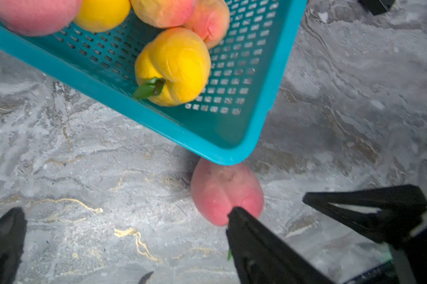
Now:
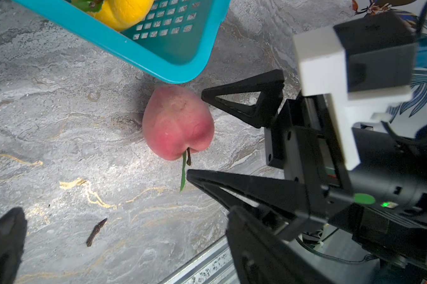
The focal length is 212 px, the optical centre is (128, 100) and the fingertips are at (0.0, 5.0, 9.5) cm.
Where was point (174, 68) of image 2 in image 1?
[223, 151]
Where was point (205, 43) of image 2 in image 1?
[253, 130]
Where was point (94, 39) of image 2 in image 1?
[148, 125]
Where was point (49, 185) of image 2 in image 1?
[106, 231]
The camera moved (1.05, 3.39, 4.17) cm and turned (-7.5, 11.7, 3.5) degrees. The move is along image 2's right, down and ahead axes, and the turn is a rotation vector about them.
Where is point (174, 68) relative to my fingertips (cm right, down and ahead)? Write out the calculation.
In image 1: (223, 151)
Lens distortion: small, but non-square pixels can throw off triangulation
Depth by eye ≈ 15.3 cm
Right of the camera = (x - centre x) * depth / focal length = (174 - 128) * 15.3 / 212 = 3.3 cm
Down from the camera = (y - centre y) * depth / focal length = (68 - 100) * 15.3 / 212 = -2.3 cm
Offset = (right, down, depth) - fingertips = (3.3, -2.3, 15.3) - (0.0, 5.0, 9.5) = (3.3, -7.3, 5.8) cm
Is that point where the fingertips would close? no
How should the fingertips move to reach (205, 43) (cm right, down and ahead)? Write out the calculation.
In image 1: (253, 130)
Lens distortion: small, but non-square pixels can throw off triangulation
Depth by eye ≈ 16.4 cm
Right of the camera ≈ 5.9 cm
Down from the camera ≈ -4.1 cm
Offset = (right, down, depth) - fingertips = (5.9, -4.1, 16.4) - (0.0, 5.0, 9.5) = (5.9, -9.1, 6.9) cm
Is that point where the fingertips would close? no
